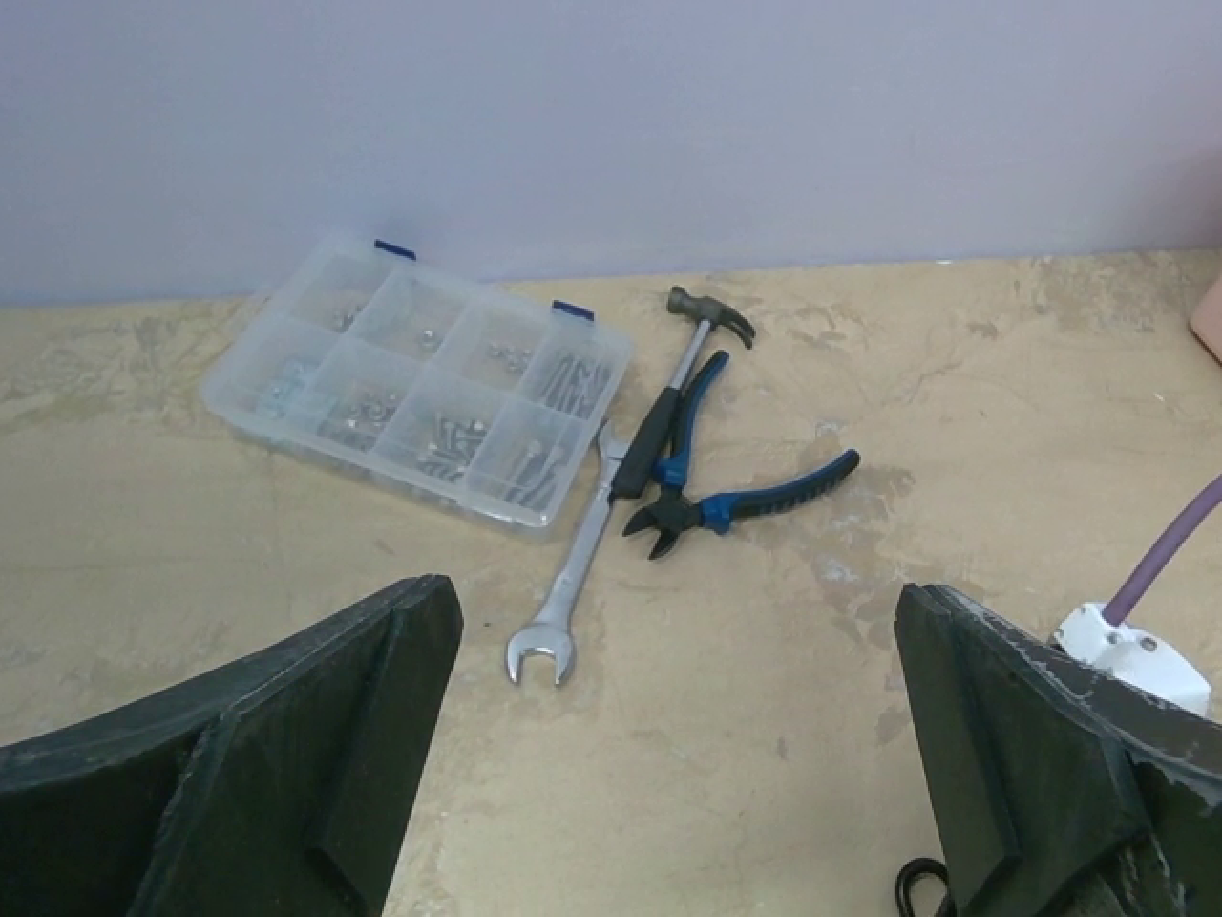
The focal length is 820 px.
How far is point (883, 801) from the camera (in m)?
0.42
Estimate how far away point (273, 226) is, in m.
0.49
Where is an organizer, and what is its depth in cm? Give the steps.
Position in the image: (405, 373)
Edges: (257, 318), (592, 436)
Apparent size = sqrt((592 - 257)^2 + (436 - 318)^2) = 355 px
Real size: about 20.0 cm
Distance = focal length * real size / apparent size = 820 * 20.0 / 355 = 46.2 cm
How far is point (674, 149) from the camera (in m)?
0.50
